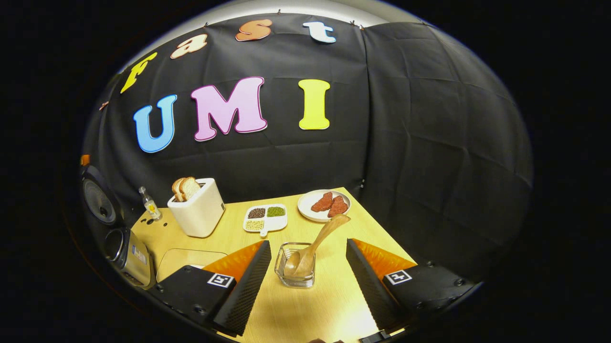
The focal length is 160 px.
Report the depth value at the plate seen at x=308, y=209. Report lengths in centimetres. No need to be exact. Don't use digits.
Fifty-five centimetres
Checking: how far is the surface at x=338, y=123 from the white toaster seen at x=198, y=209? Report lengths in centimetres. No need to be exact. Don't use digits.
Seventy-nine centimetres
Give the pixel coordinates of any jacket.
No jacket in view
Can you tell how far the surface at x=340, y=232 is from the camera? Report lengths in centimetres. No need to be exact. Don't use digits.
Forty-three centimetres
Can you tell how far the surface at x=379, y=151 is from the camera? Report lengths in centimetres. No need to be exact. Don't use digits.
Eighty-five centimetres
